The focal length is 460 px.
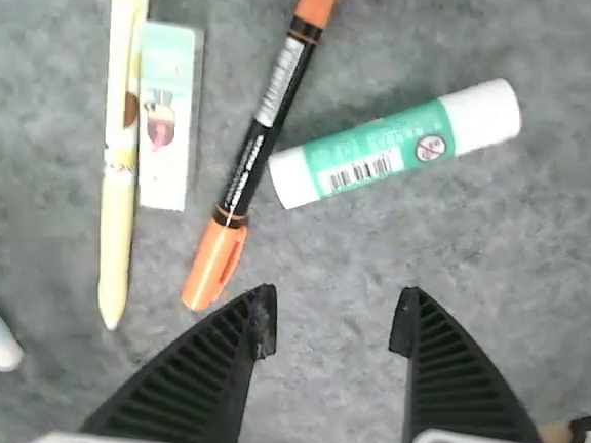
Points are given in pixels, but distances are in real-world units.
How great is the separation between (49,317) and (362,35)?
0.558ft

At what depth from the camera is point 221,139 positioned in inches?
6.57

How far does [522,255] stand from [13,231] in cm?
20.1

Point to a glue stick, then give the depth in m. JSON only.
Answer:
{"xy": [393, 145], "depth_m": 0.147}

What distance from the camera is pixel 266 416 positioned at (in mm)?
223

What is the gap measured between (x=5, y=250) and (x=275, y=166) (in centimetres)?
11.8

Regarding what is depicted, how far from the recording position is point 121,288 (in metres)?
0.188

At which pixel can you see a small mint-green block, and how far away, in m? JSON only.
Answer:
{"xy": [169, 114], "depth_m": 0.149}

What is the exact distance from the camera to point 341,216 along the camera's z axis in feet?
0.587

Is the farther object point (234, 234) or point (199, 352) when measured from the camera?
point (234, 234)

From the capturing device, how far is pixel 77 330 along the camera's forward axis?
20.5 centimetres

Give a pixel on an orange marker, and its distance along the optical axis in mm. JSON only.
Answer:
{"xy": [260, 154], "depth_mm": 162}

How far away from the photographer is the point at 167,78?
145 mm

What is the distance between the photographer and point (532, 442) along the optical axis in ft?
0.250

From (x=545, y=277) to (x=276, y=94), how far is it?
0.130 metres

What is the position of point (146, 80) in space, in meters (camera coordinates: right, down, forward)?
(-0.046, -0.043, 0.145)

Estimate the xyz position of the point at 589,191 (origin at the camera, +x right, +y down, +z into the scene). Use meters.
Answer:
(0.110, -0.011, 0.170)

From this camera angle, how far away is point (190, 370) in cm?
9.5

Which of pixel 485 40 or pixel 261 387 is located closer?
pixel 485 40

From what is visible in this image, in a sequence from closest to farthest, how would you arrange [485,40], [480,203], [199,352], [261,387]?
[199,352] < [485,40] < [480,203] < [261,387]

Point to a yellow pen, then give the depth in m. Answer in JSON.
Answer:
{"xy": [119, 154], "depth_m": 0.162}
